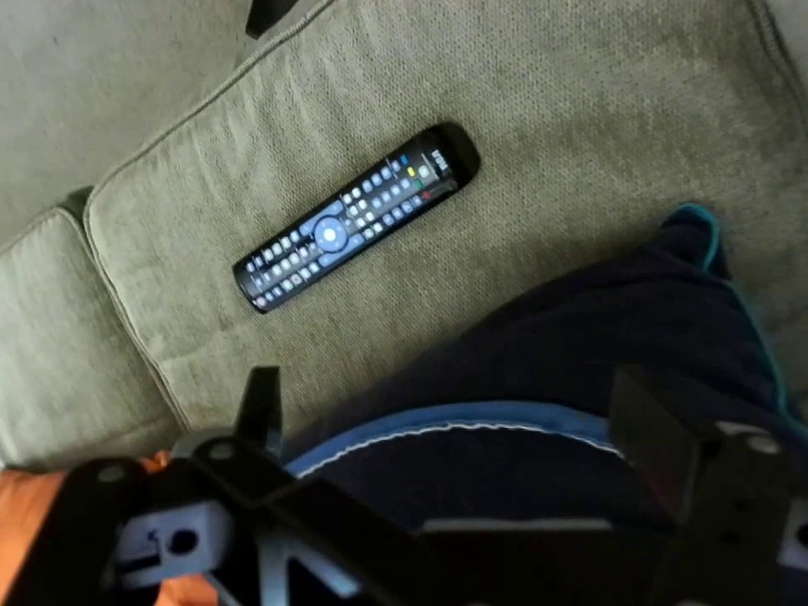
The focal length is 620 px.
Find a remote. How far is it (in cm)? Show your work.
Location: (357, 219)
Opposite edges: (240, 290), (470, 141)
Apparent size = √((470 - 240)² + (290 - 141)²) = 274 px
True size ≈ 20.9 cm
Depth = focal length × true size / apparent size = 620 × 20.9 / 274 = 47.3 cm
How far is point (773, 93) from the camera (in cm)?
35.3
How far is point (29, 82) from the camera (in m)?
1.026
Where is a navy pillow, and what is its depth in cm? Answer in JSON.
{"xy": [464, 471], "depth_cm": 29.9}
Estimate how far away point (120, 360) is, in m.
0.598
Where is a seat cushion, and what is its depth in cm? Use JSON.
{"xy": [590, 126], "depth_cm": 37.9}
